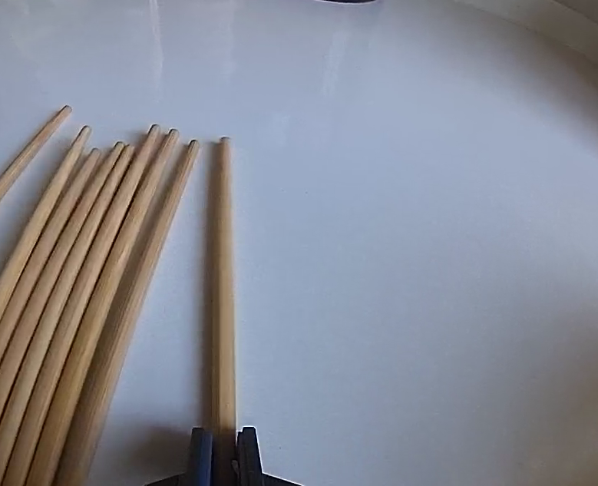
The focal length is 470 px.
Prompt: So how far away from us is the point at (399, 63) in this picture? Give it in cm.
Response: 27.4 cm from the camera.

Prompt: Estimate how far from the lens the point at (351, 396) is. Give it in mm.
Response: It's roughly 136 mm from the lens.

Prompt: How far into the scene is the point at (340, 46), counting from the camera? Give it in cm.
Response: I'd say 27.5 cm.

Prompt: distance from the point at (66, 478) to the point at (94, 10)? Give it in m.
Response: Approximately 0.303 m.

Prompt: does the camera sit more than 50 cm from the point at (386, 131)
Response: No.

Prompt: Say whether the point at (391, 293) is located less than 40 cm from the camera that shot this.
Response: Yes.

